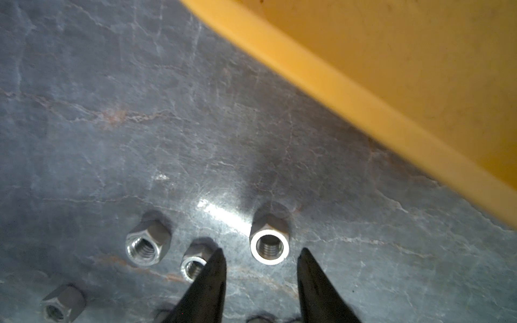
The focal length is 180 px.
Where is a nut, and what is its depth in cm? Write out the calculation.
Location: (148, 240)
Opposite edges: (131, 260), (164, 226)
Span in pixels = √((164 − 131)² + (260 − 226)²) = 47 px
Physical span ≈ 3.2 cm
Depth = focal length × physical span ÷ span in pixels = 180 × 3.2 ÷ 47 = 12.3 cm
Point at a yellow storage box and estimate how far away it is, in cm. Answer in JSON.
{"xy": [410, 66], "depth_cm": 8.7}
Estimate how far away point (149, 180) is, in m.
0.115
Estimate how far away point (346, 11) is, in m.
0.084
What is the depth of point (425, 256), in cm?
11.2
